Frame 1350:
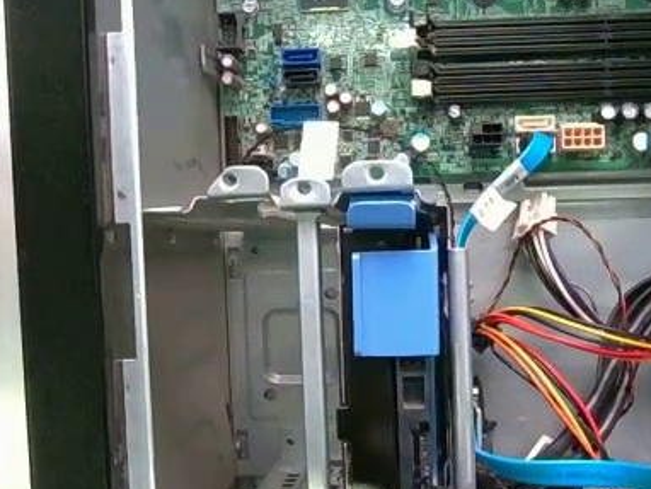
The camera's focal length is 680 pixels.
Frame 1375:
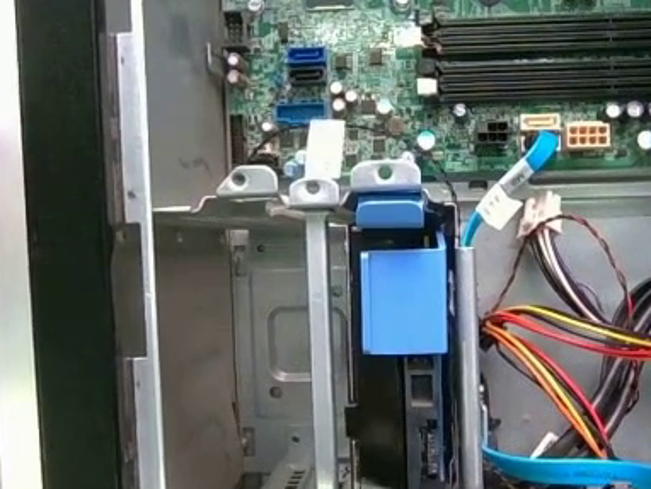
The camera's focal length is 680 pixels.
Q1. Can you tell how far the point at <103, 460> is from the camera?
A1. 158 mm

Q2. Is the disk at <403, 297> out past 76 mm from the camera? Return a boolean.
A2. True

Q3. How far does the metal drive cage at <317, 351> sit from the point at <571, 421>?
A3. 122 mm

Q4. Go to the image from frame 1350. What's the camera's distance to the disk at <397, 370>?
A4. 168 mm

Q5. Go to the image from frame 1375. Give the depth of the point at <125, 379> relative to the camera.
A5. 162 mm

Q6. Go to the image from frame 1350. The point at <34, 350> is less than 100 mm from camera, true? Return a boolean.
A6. False

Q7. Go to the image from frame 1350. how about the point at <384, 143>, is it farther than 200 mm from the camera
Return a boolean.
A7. True

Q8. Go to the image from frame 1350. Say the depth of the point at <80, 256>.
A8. 157 mm

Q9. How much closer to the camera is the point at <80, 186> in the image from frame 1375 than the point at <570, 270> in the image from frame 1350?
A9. 142 mm

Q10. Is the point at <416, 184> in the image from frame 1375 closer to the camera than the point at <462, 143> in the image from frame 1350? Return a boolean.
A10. True

